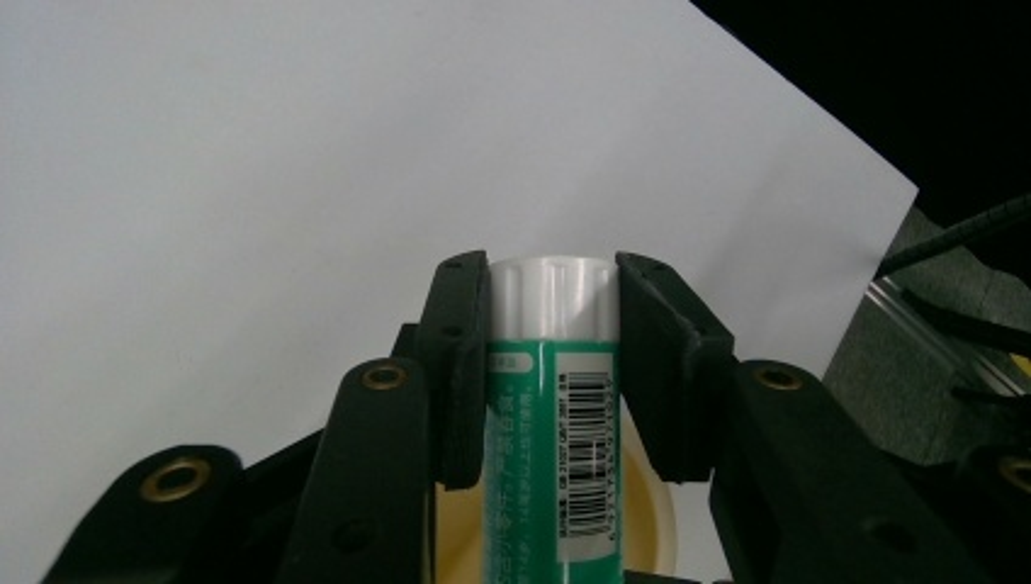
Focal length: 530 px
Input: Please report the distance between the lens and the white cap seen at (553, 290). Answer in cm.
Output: around 8.9 cm
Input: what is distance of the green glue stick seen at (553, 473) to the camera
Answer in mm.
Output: around 81 mm
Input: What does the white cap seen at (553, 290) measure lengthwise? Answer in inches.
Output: around 0.9 in
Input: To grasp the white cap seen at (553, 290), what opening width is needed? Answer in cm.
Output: around 1.4 cm
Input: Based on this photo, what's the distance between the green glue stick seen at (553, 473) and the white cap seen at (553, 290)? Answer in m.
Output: around 0.029 m
